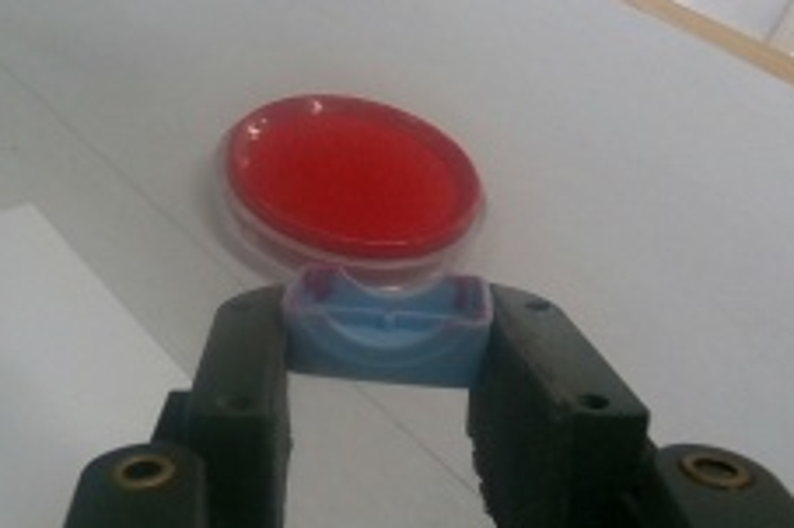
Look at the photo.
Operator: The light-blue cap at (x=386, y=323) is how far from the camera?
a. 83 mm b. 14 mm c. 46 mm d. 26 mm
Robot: a
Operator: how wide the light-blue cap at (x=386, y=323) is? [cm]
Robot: 1.0 cm.
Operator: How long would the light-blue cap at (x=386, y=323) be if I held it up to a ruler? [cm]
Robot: 2.2 cm.
